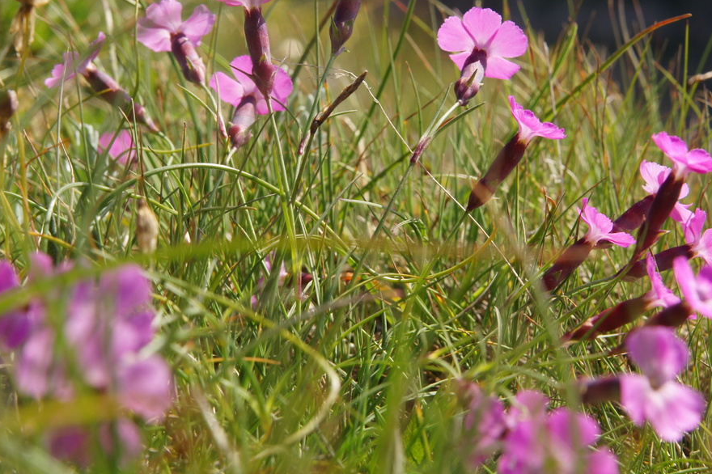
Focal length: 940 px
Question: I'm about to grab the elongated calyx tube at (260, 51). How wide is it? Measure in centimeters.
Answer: Somewhere near 0.6 cm.

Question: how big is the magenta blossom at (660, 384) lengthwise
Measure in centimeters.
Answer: I'd guess 2.4 cm.

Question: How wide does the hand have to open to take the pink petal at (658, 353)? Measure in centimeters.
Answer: The pink petal at (658, 353): about 1.3 cm.

